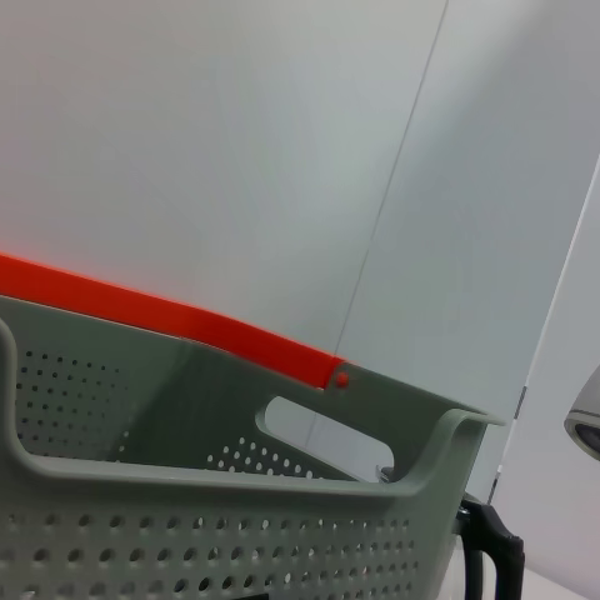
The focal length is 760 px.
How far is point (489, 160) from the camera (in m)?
0.767
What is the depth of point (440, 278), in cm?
76.1
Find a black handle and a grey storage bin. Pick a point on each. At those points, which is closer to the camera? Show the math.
Black handle: at (484, 534), depth ≈ 53.2 cm
Grey storage bin: at (54, 503), depth ≈ 20.6 cm
Comparison: 20.6 < 53.2
Answer: grey storage bin
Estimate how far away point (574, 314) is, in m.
0.921
